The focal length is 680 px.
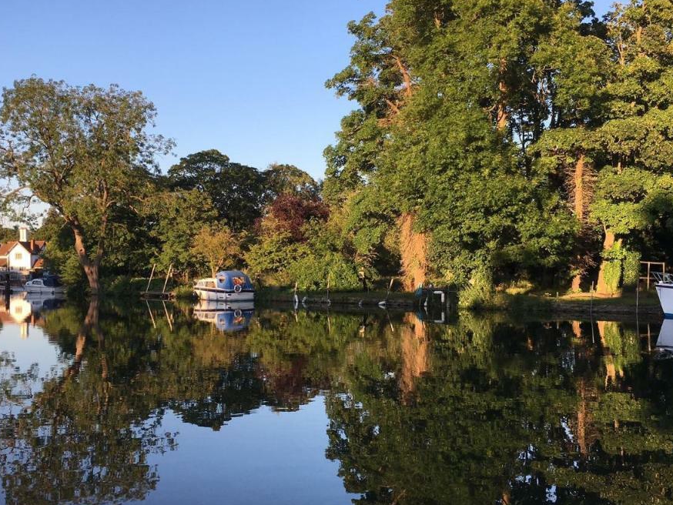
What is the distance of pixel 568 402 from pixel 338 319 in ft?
65.1

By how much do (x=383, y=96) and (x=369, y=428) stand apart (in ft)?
107

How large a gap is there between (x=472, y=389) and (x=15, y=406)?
25.6 feet

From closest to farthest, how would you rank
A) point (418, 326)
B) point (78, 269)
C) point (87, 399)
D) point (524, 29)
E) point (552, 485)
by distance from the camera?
point (552, 485) → point (87, 399) → point (418, 326) → point (524, 29) → point (78, 269)

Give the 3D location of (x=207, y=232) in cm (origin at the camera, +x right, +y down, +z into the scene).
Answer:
(-972, -153, 5183)

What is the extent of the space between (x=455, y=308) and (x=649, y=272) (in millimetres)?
9629

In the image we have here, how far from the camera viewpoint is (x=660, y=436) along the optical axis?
8957 millimetres

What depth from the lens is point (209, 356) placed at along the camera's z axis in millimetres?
17548

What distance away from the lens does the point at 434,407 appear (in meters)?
10.7

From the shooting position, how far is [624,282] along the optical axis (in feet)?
107

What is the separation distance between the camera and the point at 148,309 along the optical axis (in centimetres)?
3960

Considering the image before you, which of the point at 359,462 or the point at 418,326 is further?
the point at 418,326

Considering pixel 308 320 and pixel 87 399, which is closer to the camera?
pixel 87 399

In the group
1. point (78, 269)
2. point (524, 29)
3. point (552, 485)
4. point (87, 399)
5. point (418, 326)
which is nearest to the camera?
point (552, 485)

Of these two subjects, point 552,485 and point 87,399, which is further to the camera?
point 87,399

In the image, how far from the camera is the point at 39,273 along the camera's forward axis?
7902cm

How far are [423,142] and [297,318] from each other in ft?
33.6

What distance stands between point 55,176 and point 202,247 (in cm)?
1183

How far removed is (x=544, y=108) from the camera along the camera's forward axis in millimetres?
34513

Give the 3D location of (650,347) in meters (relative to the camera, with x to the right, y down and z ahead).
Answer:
(8.53, 2.59, 18.45)

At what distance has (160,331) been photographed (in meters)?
25.1

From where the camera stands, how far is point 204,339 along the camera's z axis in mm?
21966

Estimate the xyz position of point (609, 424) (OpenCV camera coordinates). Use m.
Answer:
(3.84, 2.42, 9.53)
